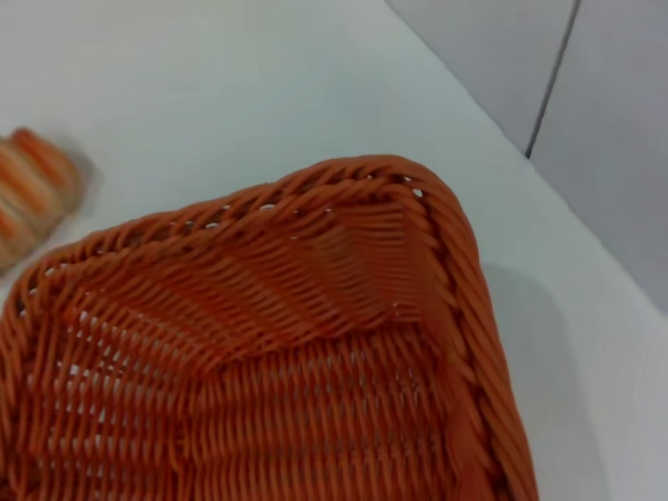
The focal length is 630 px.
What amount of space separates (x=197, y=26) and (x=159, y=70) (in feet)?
0.14

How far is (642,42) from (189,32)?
0.28m

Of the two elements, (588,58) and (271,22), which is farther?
(271,22)

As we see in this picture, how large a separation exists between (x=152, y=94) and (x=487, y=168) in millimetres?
210

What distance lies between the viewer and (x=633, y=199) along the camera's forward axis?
11.59 inches

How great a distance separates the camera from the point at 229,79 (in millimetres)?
398

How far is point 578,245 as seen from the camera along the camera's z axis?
34.4 centimetres

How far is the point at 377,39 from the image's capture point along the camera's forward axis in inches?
15.87

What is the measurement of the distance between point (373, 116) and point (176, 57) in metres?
0.13

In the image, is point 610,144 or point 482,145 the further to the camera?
point 482,145

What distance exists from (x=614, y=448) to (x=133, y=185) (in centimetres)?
29.1

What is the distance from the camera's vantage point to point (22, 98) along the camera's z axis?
39.9 centimetres

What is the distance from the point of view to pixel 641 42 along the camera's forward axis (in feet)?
0.79

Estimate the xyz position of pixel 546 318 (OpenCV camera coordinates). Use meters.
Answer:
(0.107, 0.035, 0.330)

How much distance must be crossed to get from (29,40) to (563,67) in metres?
0.34

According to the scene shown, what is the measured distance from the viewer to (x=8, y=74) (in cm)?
40.7

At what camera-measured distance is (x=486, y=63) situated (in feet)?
1.12

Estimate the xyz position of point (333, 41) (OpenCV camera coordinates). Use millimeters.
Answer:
(-5, -135, 406)

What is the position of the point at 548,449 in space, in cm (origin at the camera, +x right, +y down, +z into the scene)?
(9.9, 9.5, 30.5)

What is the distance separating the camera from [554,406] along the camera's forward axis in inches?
12.33
